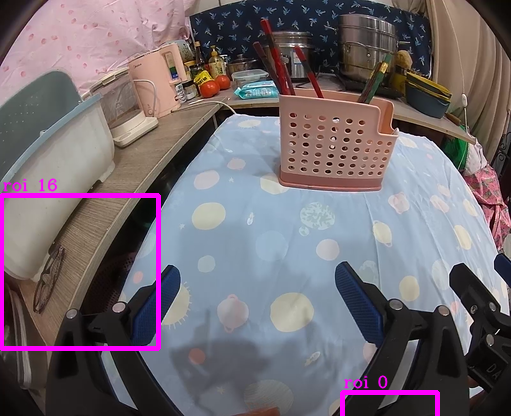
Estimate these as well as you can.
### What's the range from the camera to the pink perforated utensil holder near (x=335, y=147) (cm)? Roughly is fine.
25

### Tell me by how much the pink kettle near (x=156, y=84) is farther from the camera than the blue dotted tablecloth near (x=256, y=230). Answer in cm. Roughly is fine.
22

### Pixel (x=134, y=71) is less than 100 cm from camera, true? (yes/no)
Yes

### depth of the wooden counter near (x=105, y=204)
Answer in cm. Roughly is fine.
28

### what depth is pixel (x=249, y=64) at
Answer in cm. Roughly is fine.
85

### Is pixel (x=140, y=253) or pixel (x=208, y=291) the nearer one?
pixel (x=208, y=291)

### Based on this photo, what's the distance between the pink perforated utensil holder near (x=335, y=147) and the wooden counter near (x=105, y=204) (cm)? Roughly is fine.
39

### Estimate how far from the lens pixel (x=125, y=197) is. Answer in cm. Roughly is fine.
28

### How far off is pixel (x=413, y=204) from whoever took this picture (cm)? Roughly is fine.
26

